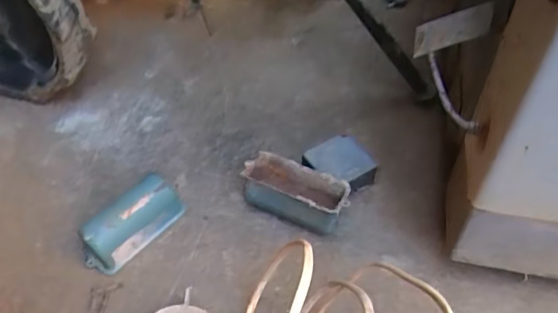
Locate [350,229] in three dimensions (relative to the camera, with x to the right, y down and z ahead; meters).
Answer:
(0.086, 0.088, 0.572)

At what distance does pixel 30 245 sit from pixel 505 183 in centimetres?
53.5

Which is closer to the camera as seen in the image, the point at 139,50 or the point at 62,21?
the point at 62,21

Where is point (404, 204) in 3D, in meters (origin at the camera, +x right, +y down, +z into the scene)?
(0.157, 0.060, 0.595)

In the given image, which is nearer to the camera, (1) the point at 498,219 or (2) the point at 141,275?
(1) the point at 498,219

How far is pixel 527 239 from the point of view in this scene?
43.3cm

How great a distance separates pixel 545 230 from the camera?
16.51 inches

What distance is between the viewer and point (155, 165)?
65.4cm

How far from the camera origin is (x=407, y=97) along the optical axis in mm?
704

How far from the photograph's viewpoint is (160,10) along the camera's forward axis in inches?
37.29

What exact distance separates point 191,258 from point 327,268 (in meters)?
0.16

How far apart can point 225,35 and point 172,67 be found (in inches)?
4.64

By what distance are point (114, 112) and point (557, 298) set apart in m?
0.63

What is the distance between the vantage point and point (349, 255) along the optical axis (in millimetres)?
557

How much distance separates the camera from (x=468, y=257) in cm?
48.0

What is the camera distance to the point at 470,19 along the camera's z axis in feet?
1.28

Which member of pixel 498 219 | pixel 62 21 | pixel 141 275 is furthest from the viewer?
pixel 62 21

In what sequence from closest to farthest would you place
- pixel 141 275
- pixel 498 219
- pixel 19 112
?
pixel 498 219
pixel 141 275
pixel 19 112

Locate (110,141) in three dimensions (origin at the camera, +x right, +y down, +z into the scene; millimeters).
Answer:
(-246, -23, 694)

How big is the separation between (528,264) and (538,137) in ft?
0.60

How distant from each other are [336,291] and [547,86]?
0.26 m

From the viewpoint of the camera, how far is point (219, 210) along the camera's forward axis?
0.60 meters

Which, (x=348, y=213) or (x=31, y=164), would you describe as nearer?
(x=348, y=213)
